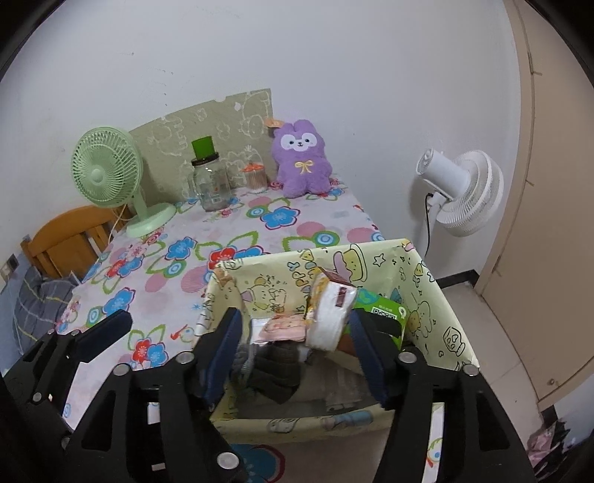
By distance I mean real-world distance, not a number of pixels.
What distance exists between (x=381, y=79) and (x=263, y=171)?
453 mm

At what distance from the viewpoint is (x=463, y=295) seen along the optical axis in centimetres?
105.7

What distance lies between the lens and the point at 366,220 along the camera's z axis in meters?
0.428

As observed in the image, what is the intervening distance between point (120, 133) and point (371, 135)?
0.672m

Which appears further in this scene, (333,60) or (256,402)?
(333,60)

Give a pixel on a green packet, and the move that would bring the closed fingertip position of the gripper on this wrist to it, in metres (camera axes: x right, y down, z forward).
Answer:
(382,310), offset (0.074, 0.011, 0.053)

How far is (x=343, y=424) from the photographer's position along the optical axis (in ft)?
0.310

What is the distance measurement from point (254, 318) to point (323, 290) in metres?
0.130

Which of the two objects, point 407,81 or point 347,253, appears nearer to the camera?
point 347,253

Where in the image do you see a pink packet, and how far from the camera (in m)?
(282, 329), 0.186 m

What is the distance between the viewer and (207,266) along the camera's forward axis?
37.3 cm

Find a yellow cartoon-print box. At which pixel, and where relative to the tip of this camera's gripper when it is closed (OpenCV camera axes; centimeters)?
(438,297), offset (11.0, -0.3, 2.1)

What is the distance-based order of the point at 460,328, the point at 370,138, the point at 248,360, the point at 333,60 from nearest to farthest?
1. the point at 460,328
2. the point at 248,360
3. the point at 333,60
4. the point at 370,138

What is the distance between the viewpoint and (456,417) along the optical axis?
4.6 cm

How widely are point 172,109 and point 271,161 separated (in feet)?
1.133

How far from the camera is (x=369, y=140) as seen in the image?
60.8 centimetres

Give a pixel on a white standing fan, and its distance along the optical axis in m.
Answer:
(460, 193), 0.515 m

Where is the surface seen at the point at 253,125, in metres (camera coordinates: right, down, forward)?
(-0.116, -0.359, 0.558)

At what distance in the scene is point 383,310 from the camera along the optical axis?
0.182m

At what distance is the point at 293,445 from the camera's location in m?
0.154

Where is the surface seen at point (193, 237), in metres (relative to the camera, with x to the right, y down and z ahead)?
(-0.220, -0.038, 0.461)
